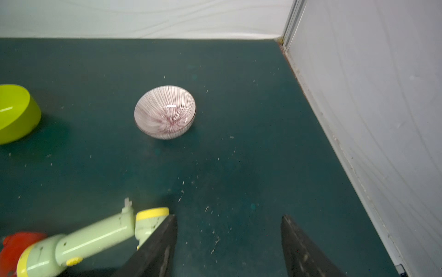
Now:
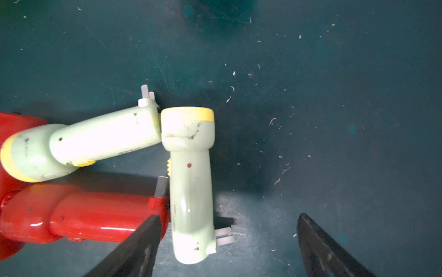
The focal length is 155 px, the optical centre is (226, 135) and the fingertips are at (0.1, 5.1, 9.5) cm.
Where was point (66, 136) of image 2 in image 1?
[69, 241]
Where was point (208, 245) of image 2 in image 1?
out of view
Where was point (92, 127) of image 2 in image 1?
[89, 231]
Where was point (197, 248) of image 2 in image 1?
out of view
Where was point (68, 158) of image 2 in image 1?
[65, 259]
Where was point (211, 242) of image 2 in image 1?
out of view
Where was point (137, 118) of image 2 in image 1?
[120, 220]
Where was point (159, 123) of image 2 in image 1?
[134, 221]
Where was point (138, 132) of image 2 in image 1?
[120, 230]
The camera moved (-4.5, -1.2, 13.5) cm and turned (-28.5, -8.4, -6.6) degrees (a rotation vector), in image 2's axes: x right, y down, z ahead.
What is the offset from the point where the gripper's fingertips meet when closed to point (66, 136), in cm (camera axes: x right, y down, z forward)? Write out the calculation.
Same point in image 1: (69, 241)
Lens distortion: small
Corrected for the turn = (69, 241) rotated by (28.5, 8.4, 6.6) degrees = (122, 133)
Parallax in x = 122 - 66 = 56 px
Pixels from centre = 122 - 226 = -104 px
Depth = (focal length · move right - pixels from centre · move ahead) / parallax = (155 · (-4.5) - (-104) · 13.5) / 56 = (-697.5 - (-1404)) / 56 = 706.5 / 56 = 12.6 cm
Right of the camera = (x - centre x) · depth / focal length = (66 - 226) · 12.6 / 155 = -13.0 cm
Down from the camera = (y - centre y) · depth / focal length = (136 - 135) · 12.6 / 155 = 0.1 cm
From the fingertips = (right, down, depth) - fingertips = (-13.0, 0.1, 12.6) - (0.1, 5.1, 9.5) = (-13.1, -5.0, 3.1) cm
Between the fingers? no
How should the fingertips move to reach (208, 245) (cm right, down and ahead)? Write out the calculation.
Same point in image 1: out of view, so can't triangulate
Estimated depth ≈ 13.2 cm
Right of the camera ≈ -1.5 cm
Down from the camera ≈ 8.8 cm
From the fingertips = (right, down, depth) - fingertips = (-1.5, 8.8, 13.2) - (0.1, 5.1, 9.5) = (-1.6, 3.7, 3.7) cm
Between the fingers? no
